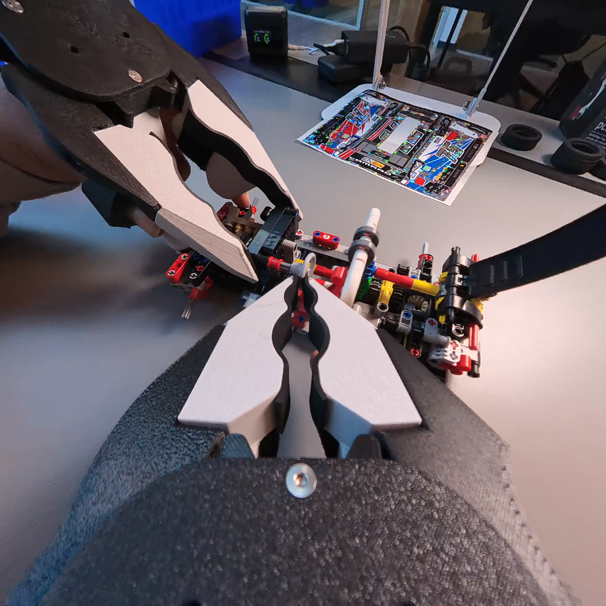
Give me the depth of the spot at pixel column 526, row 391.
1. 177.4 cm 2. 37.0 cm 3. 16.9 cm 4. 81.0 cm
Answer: 3
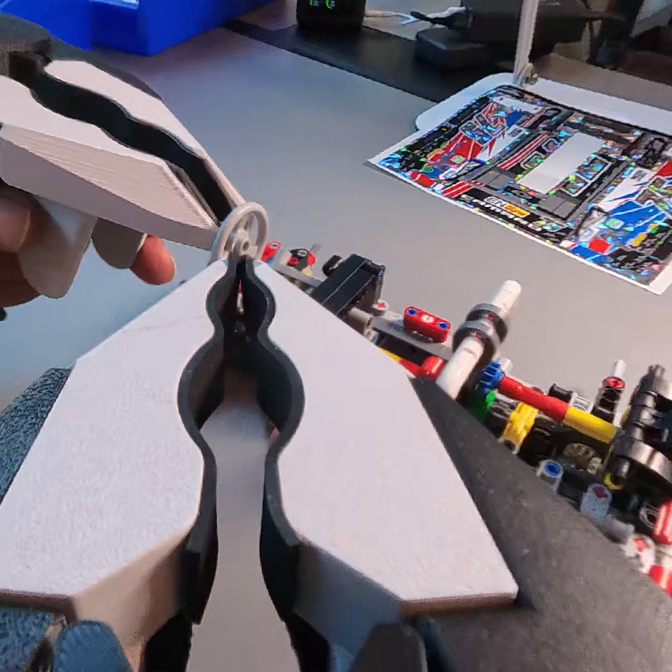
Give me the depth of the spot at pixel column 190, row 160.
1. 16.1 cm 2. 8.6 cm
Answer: 1
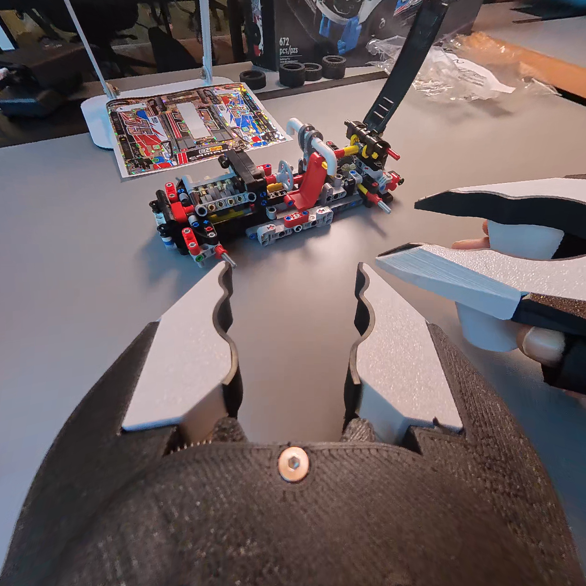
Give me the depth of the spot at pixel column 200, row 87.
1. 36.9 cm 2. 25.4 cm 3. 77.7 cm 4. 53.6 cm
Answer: 1
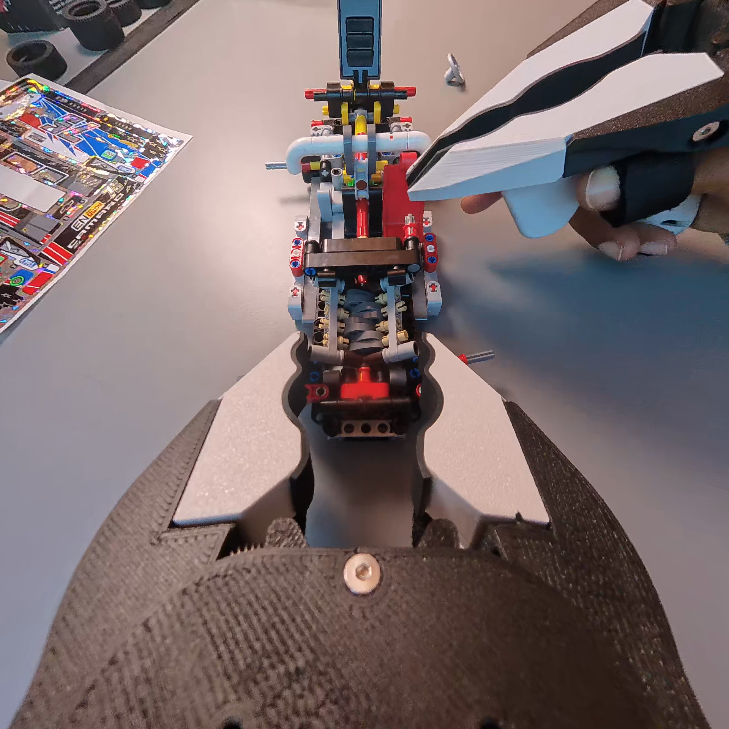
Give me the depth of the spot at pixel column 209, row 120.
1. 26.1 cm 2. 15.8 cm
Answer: 1
